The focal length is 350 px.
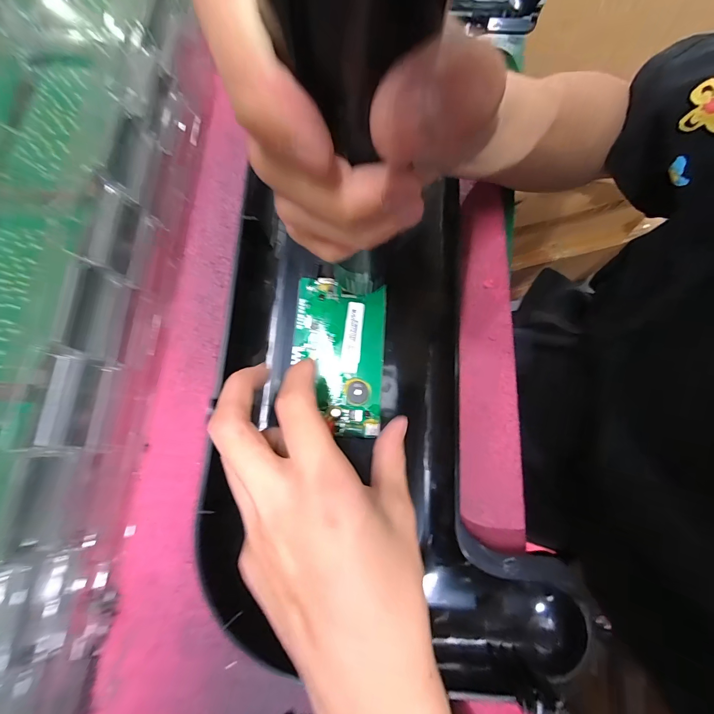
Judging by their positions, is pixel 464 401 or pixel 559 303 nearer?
pixel 464 401

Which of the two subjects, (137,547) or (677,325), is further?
(677,325)

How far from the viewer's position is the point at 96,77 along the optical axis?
227 mm

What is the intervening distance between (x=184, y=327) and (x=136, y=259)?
0.054 metres

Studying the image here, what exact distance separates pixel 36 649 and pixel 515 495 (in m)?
0.269

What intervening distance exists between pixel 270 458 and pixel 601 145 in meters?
0.299

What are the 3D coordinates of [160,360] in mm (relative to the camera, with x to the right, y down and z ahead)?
(-135, 2, 238)

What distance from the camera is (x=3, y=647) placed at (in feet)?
0.530

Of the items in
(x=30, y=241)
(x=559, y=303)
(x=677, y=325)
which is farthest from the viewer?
(x=559, y=303)

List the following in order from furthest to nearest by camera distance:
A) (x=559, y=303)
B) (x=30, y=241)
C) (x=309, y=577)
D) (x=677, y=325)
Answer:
(x=559, y=303), (x=677, y=325), (x=30, y=241), (x=309, y=577)

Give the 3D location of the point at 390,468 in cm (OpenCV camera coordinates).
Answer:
(1.7, 5.9, 18.1)

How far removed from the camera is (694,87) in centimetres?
19.8

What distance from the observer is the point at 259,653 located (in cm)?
16.5

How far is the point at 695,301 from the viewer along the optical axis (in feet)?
0.792

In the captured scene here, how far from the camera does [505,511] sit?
0.715ft

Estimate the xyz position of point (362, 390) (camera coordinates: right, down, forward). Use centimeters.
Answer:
(0.4, 2.2, 22.3)

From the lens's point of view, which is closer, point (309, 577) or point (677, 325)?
point (309, 577)

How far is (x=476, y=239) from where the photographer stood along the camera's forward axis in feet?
0.848

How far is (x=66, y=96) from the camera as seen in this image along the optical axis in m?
0.224

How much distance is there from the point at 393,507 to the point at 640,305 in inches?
10.43

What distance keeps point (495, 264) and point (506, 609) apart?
0.222 m

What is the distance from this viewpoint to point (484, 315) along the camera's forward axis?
0.246 meters

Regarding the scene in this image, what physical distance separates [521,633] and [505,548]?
0.041 meters
